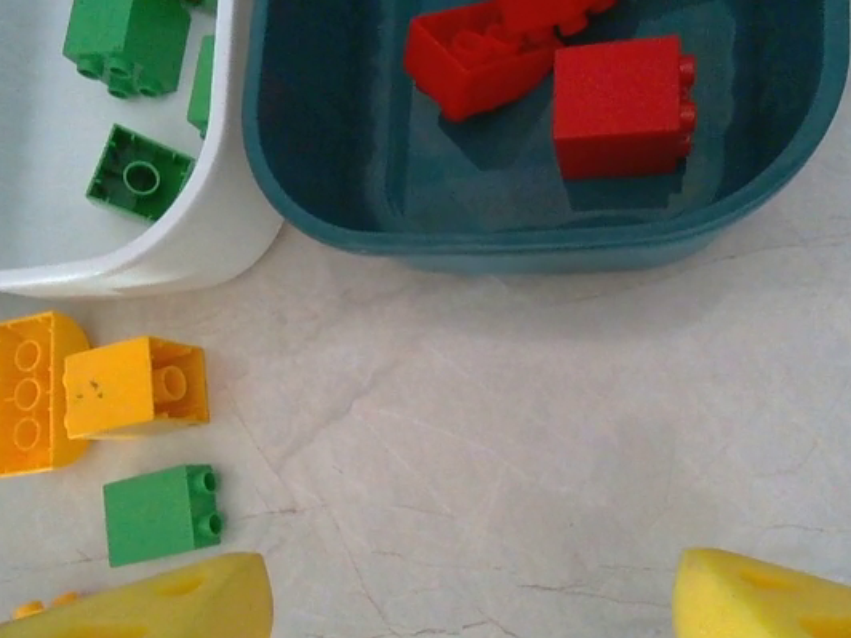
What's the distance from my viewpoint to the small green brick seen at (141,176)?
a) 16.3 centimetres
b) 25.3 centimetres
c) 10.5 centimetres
b
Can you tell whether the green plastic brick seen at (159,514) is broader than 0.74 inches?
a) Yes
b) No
a
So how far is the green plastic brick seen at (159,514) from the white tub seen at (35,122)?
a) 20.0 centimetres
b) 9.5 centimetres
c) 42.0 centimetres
a
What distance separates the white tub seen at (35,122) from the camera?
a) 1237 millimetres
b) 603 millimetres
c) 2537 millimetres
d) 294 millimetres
d
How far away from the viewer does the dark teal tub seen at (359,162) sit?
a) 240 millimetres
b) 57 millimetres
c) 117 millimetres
a
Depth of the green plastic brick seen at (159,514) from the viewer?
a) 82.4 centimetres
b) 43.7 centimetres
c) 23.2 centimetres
c
